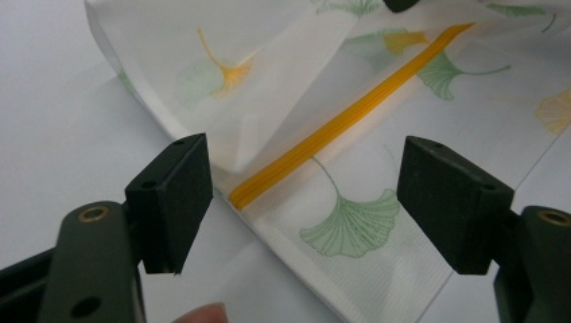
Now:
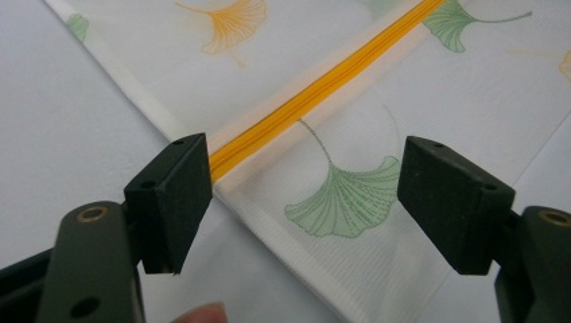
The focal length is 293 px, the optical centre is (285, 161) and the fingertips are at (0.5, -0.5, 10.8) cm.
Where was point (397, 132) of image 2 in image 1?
[395, 168]
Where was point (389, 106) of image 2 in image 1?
[389, 146]
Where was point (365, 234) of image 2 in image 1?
[368, 255]
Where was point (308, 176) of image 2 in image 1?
[320, 205]
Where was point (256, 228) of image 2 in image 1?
[276, 248]
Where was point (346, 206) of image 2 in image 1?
[352, 231]
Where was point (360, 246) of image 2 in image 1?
[363, 265]
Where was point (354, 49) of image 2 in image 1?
[359, 96]
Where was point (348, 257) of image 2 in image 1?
[353, 274]
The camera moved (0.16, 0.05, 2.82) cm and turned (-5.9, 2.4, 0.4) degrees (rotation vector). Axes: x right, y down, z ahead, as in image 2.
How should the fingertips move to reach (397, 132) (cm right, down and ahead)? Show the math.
Match in image 1: (395, 168)
Lens distortion: small
With the camera's turn undone = (395, 168) rotated by (5.9, -2.4, -0.4) degrees = (381, 137)
Disparity in x = 381 - 397 = -16 px
Pixels from centre = 381 - 285 = 96 px
Depth = (focal length · move right - pixels from centre · move ahead) / disparity = (293 · 0.16 - 96 · 2.82) / (-16) = (46.88 - 270.72) / (-16) = -223.84 / (-16) = 14.0 cm
Right of the camera = (x - centre x) · depth / focal length = (397 - 285) · 14.0 / 293 = 5.4 cm
Down from the camera = (y - centre y) · depth / focal length = (132 - 161) · 14.0 / 293 = -1.4 cm
From the fingertips = (right, down, depth) - fingertips = (5.4, -1.4, 14.0) - (0.5, -0.5, 10.8) = (4.9, -0.9, 3.2) cm
Between the fingers? no
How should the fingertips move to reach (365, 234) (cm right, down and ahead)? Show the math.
Match in image 1: (368, 255)
Lens distortion: small
With the camera's turn undone = (368, 255) rotated by (5.9, -2.4, -0.4) degrees = (353, 221)
Disparity in y = 221 - 234 = -13 px
Pixels from centre = 221 - 161 = 60 px
Depth = (focal length · move down - pixels from centre · move ahead) / disparity = (293 · 0.05 - 60 · 2.82) / (-13) = (14.65 - 169.2) / (-13) = -154.55 / (-13) = 11.9 cm
Right of the camera = (x - centre x) · depth / focal length = (365 - 285) · 11.9 / 293 = 3.2 cm
Down from the camera = (y - centre y) · depth / focal length = (234 - 161) · 11.9 / 293 = 3.0 cm
From the fingertips = (right, down, depth) - fingertips = (3.2, 3.0, 11.9) - (0.5, -0.5, 10.8) = (2.7, 3.5, 1.1) cm
Between the fingers? no
